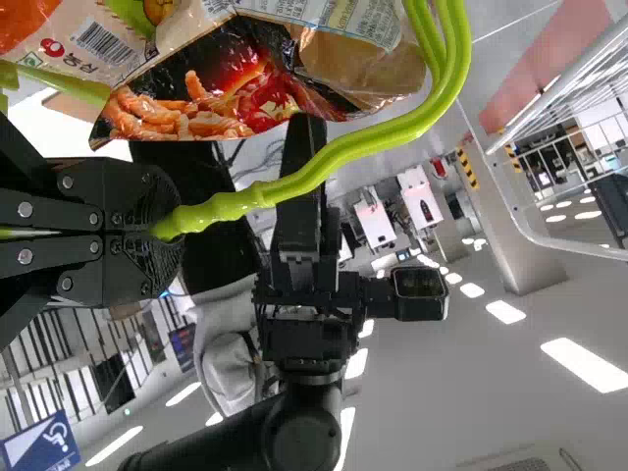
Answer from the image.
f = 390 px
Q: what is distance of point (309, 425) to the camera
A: 33.8 centimeters
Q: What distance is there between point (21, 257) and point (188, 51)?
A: 13.5 centimeters
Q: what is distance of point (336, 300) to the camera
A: 31.9 centimeters
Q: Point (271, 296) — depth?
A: 32.3 centimeters
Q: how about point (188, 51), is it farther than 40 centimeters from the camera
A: nope
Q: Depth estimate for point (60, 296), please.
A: 14.6 centimeters
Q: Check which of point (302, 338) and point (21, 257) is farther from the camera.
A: point (302, 338)
